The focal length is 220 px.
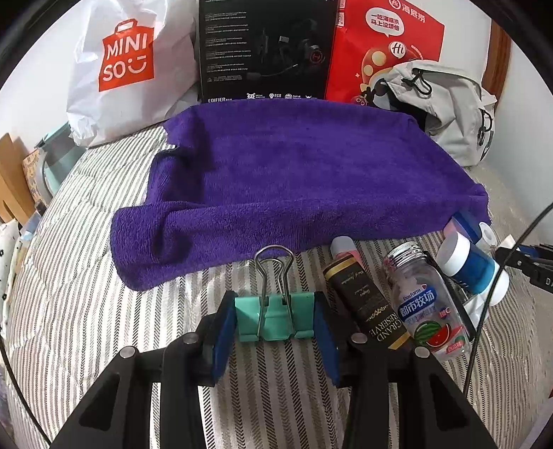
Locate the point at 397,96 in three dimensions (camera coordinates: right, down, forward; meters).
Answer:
(0.199, -0.217, 0.273)

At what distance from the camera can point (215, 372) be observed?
2.38 inches

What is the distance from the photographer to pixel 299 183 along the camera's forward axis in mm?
189

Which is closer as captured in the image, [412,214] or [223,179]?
[412,214]

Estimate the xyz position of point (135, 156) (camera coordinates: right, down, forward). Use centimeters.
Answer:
(-18.3, -9.3, 23.1)

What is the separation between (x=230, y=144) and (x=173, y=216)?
0.144 meters

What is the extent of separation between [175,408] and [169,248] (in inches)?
3.71

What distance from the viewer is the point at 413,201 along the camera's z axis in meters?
0.139

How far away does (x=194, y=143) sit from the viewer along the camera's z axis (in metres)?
0.191

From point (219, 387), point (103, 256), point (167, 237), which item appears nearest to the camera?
point (219, 387)

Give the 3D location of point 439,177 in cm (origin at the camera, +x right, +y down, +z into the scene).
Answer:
(22.0, -6.9, 22.9)

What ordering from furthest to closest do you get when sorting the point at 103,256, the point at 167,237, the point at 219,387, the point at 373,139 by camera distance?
1. the point at 373,139
2. the point at 103,256
3. the point at 167,237
4. the point at 219,387

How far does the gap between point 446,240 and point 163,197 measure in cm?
22.0

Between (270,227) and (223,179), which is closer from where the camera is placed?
(270,227)

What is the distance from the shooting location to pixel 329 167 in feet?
0.689

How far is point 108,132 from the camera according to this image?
0.796 ft

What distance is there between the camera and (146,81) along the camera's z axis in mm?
208

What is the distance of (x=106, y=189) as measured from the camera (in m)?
0.189

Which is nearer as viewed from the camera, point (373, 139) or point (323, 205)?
point (323, 205)

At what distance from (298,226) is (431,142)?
27.0cm

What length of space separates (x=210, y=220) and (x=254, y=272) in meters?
0.044

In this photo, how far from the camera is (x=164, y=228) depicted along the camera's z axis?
0.111m

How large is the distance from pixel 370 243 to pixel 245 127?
201 millimetres
